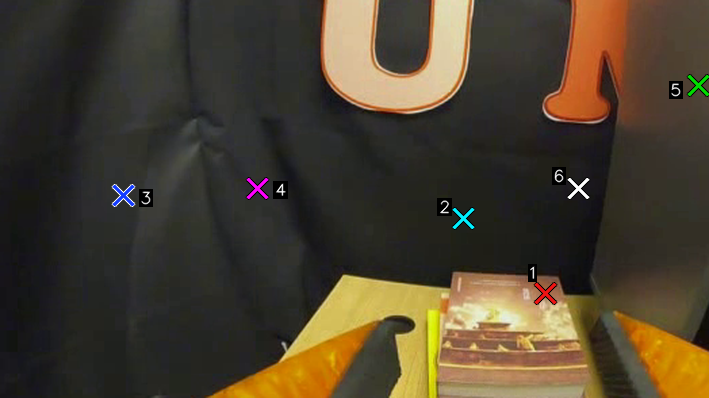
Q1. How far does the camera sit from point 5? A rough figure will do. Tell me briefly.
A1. About 10 inches from the camera.

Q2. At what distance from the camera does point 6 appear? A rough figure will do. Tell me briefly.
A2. I'd estimate 28 inches.

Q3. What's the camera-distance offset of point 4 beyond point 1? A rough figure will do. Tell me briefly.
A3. Roughly 13 inches.

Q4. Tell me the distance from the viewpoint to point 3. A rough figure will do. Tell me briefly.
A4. About 28 inches from the camera.

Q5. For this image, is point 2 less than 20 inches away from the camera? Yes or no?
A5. No.

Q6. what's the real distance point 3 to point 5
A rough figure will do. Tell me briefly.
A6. Straight line: 34 inches.

